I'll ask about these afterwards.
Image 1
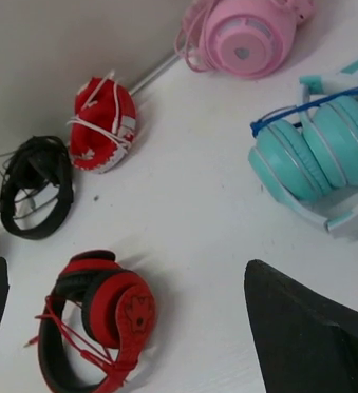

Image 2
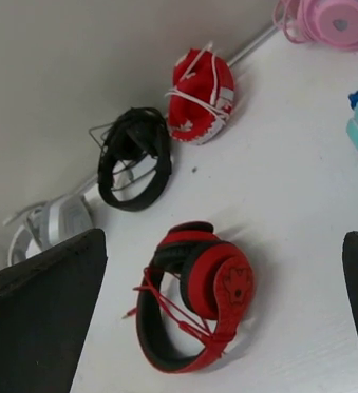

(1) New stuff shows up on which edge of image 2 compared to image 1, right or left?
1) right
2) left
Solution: 2
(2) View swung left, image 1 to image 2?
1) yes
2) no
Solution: 1
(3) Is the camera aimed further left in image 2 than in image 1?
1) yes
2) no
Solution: 1
